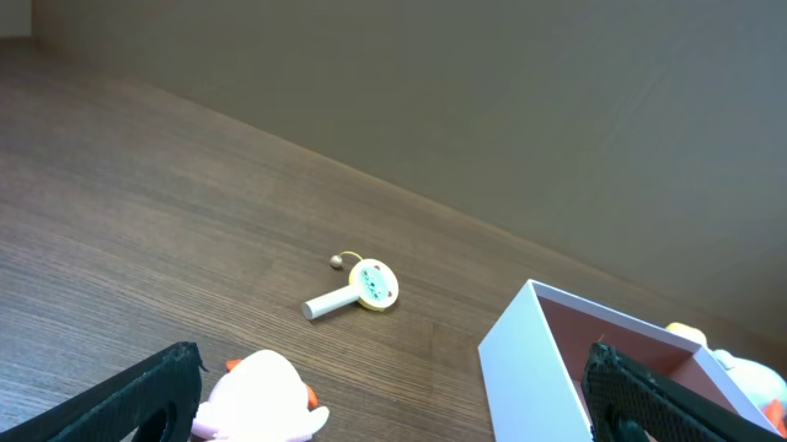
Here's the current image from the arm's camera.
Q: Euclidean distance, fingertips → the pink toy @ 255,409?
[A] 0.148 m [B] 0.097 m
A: A
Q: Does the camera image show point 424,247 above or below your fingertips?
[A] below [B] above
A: B
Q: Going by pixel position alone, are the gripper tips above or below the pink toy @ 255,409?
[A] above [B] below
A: A
